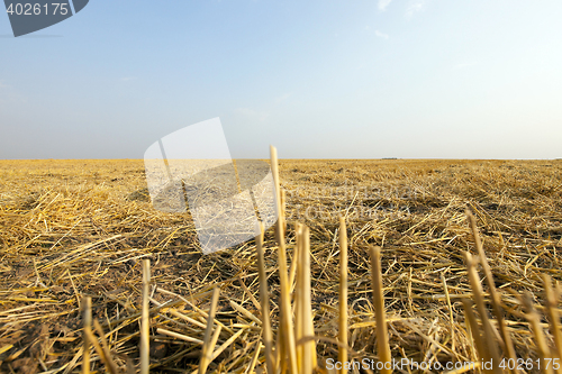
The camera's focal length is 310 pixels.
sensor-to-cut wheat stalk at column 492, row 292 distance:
23.9 cm
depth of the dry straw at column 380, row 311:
23.9 cm
